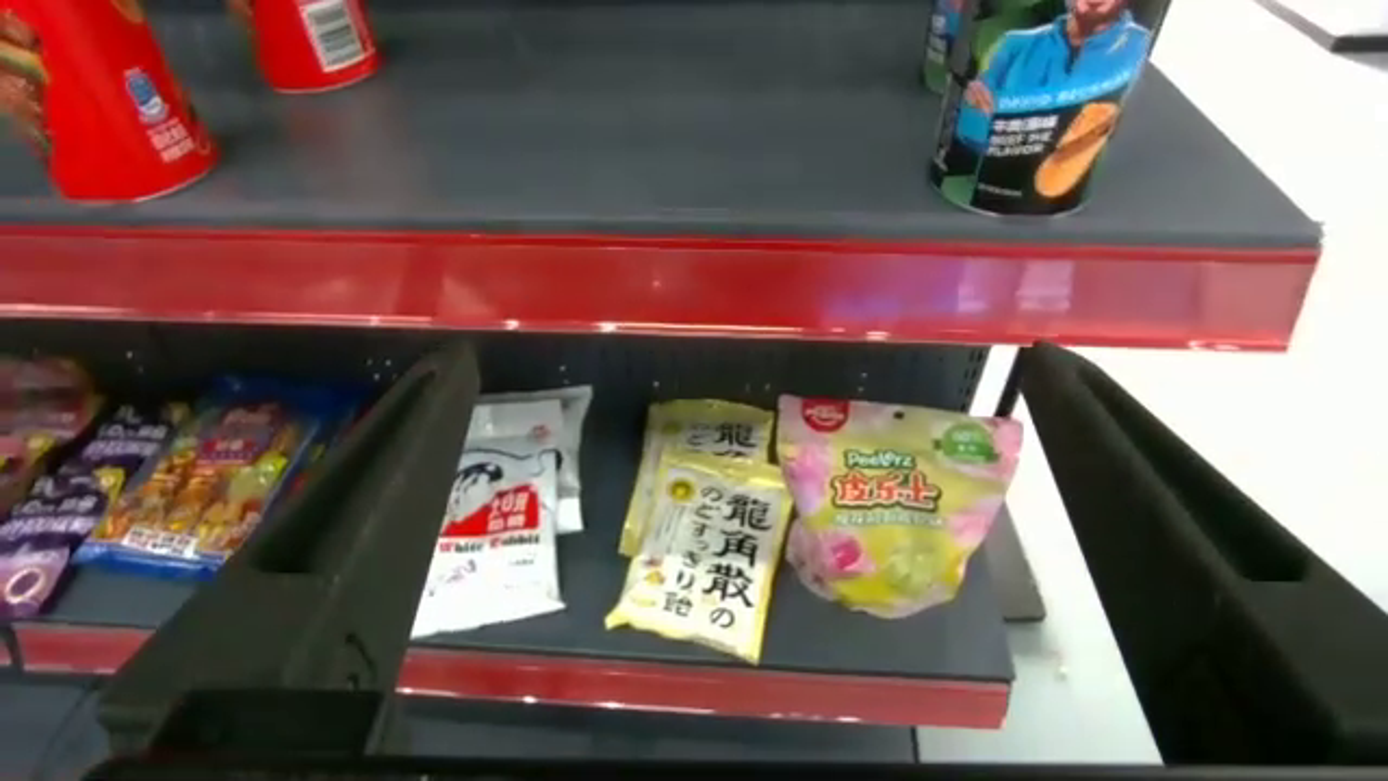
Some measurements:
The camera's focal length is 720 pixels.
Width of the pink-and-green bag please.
About 15.3 cm.
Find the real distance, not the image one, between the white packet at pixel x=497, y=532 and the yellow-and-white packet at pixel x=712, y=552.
~19.5 cm
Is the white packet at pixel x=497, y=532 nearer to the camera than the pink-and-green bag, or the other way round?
The pink-and-green bag is closer.
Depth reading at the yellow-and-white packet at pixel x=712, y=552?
Estimated at 64.5 cm.
